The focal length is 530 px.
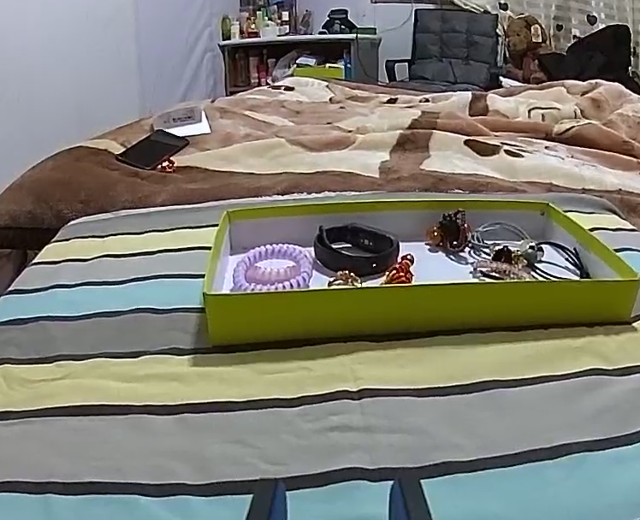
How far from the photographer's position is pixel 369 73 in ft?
8.437

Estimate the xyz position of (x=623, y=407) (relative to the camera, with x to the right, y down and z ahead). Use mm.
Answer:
(160, 72, 236)

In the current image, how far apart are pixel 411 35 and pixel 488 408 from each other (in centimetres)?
280.6

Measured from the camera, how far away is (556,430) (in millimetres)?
225

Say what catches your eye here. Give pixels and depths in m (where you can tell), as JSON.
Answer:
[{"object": "lilac coiled hair tie", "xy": [272, 267]}, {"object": "lime-green tray", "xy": [420, 310], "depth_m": 0.298}, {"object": "black wristband", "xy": [356, 247]}, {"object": "striped cloth", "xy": [309, 412], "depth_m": 0.243}]

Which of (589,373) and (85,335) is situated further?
(85,335)

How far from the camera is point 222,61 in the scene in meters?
2.649

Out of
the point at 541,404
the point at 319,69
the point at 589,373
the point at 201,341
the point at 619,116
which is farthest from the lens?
the point at 319,69

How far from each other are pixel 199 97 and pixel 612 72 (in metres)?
2.007

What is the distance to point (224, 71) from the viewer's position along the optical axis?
2.691 m

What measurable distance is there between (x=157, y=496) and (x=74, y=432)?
6.6 cm

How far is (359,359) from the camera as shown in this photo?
0.281 metres

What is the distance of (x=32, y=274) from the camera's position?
1.333 feet

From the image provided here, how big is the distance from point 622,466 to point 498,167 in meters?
0.761

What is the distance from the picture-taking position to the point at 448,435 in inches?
8.89

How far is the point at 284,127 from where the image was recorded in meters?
1.156

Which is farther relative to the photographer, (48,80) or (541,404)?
(48,80)

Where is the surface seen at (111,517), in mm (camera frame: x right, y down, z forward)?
(-87, 101, 185)
